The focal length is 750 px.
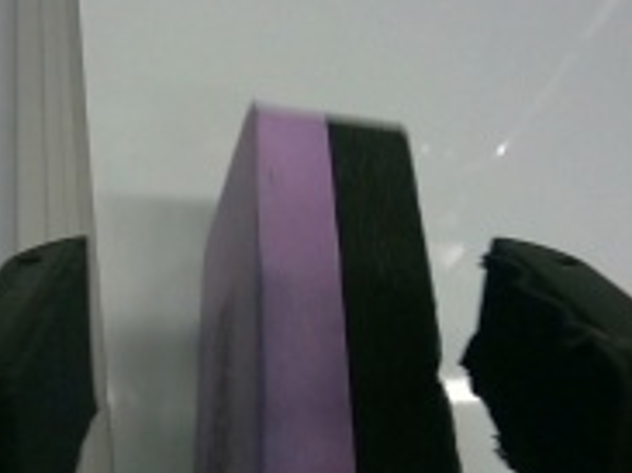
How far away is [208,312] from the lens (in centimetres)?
15.3

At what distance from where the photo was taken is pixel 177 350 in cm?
15.8

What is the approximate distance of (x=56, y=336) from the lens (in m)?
0.082

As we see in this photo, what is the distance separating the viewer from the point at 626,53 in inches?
10.69

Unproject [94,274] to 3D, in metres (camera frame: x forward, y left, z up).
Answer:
(0.163, 0.050, -0.008)

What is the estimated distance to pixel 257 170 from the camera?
0.126 meters

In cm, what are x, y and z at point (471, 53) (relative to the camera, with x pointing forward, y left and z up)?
(24.7, -4.8, 5.7)

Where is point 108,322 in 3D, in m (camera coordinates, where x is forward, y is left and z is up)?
(0.157, 0.045, -0.019)

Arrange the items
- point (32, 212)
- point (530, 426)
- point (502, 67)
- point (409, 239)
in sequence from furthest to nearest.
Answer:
1. point (502, 67)
2. point (32, 212)
3. point (409, 239)
4. point (530, 426)

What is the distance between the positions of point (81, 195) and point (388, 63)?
4.20 inches

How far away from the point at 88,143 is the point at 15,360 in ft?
0.393

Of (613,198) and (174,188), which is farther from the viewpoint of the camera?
(613,198)

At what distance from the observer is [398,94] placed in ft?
0.742

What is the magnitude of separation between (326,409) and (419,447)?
1.2 centimetres

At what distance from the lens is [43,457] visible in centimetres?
7.7

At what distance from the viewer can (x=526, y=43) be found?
0.259m

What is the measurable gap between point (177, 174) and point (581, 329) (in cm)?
12.2

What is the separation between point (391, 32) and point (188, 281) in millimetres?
117

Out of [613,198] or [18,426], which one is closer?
[18,426]

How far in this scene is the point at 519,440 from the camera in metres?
0.096

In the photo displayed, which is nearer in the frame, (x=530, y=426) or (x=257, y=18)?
(x=530, y=426)

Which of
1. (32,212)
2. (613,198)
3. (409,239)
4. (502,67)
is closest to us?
(409,239)

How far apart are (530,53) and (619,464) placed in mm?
199
